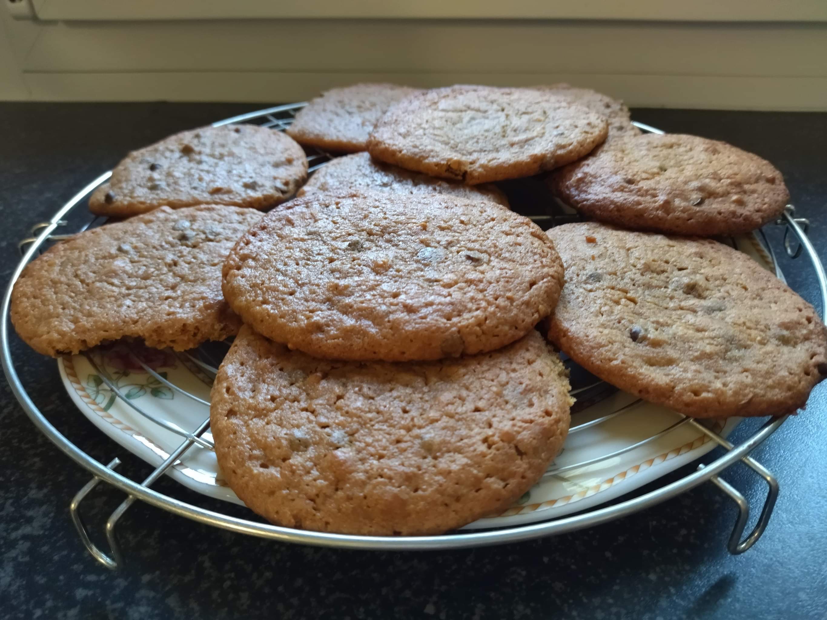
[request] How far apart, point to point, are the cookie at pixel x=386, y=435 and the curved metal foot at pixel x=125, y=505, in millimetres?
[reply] Just about 78 millimetres.
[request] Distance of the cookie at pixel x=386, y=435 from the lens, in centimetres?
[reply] It's roughly 26.8 centimetres from the lens.
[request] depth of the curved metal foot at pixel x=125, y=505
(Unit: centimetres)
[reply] The curved metal foot at pixel x=125, y=505 sits about 25.9 centimetres away.
